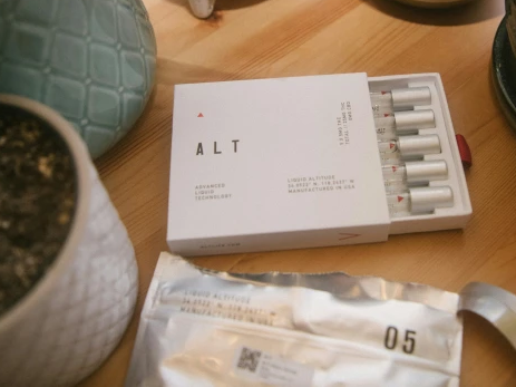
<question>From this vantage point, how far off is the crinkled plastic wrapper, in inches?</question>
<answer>13</answer>
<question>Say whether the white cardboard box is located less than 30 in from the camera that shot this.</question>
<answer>Yes.</answer>
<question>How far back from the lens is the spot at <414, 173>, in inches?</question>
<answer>14</answer>
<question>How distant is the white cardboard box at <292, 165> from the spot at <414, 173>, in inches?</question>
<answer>2</answer>
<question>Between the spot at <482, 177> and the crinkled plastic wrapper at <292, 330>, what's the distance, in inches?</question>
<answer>4</answer>
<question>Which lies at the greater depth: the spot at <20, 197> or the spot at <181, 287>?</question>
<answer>spot at <181, 287></answer>
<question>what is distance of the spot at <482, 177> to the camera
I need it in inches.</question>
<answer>15</answer>
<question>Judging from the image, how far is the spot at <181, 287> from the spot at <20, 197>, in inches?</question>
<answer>3</answer>
